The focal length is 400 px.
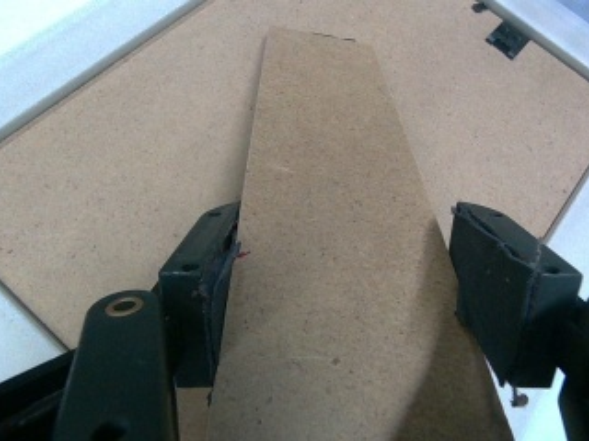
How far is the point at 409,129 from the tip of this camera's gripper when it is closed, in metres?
0.055

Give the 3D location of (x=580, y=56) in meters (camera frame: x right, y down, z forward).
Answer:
(0.141, -0.081, 0.189)

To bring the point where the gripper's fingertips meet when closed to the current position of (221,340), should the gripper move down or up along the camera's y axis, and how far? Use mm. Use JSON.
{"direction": "down", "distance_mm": 20}

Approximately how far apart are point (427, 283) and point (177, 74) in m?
0.113

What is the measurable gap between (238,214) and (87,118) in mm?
74

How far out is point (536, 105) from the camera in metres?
0.160

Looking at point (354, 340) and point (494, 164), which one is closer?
point (354, 340)

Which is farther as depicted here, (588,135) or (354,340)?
(588,135)

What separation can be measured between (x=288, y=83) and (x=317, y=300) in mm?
77

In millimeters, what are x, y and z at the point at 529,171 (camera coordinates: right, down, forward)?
(89, -18, 146)

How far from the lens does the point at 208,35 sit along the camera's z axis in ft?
0.508

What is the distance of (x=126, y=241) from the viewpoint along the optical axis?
112 millimetres

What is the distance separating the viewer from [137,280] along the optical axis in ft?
0.359

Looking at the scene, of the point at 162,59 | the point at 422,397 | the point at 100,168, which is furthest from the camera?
the point at 162,59

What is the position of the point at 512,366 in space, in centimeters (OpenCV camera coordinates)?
(3.8, 2.6, 6.8)

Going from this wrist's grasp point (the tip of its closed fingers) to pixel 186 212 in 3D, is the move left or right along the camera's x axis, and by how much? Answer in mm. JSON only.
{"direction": "left", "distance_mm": 46}

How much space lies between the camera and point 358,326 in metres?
0.075

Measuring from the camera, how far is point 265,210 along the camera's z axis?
3.53 inches

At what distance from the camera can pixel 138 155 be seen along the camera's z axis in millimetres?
125

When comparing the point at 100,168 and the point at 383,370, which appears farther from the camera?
the point at 100,168

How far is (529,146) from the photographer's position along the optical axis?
0.495 ft

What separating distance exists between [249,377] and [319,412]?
13 mm

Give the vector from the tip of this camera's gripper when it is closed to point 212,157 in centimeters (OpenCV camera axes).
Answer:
(-4.1, -2.2, 1.7)

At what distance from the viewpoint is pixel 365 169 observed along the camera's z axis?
10.2 centimetres

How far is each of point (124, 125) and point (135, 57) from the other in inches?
1.26

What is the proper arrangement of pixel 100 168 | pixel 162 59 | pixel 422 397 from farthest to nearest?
pixel 162 59 > pixel 100 168 > pixel 422 397

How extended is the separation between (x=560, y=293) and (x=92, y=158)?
12.4 centimetres
